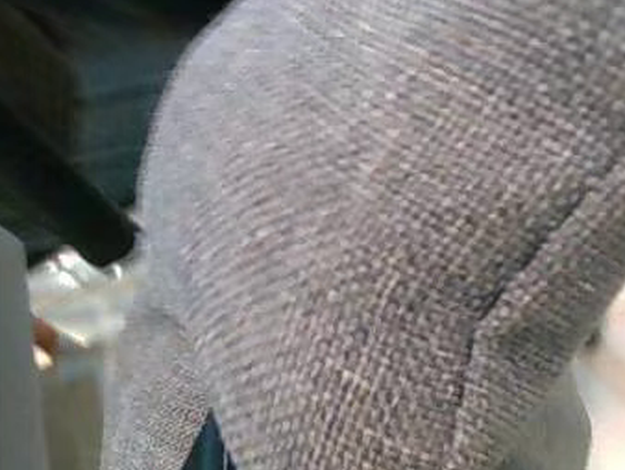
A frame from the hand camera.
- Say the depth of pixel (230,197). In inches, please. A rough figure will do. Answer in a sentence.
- In camera coordinates, pixel (230,197) has a depth of 3 inches.
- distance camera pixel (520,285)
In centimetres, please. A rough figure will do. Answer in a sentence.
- From where the picture was taken, pixel (520,285) is about 6 centimetres away.
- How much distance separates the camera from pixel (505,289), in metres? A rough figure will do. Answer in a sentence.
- In this image, the depth of pixel (505,289) is roughly 0.06 metres.
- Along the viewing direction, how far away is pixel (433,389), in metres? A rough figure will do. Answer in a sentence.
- Measured from the camera, pixel (433,389) is 0.06 metres away.
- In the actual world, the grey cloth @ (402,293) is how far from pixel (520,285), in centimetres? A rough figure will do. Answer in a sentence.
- The distance from the grey cloth @ (402,293) to pixel (520,285) is 1 centimetre.
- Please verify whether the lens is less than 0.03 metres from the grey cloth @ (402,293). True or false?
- false
